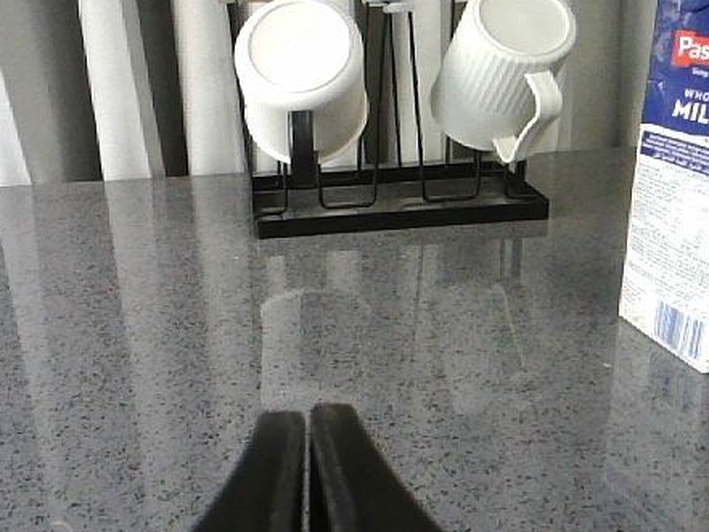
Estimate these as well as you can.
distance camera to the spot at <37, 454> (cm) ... 34.5
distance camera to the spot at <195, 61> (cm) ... 70.7
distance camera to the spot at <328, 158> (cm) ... 57.4
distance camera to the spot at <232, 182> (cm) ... 73.2
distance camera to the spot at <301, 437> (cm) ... 10.2
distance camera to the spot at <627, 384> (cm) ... 38.4
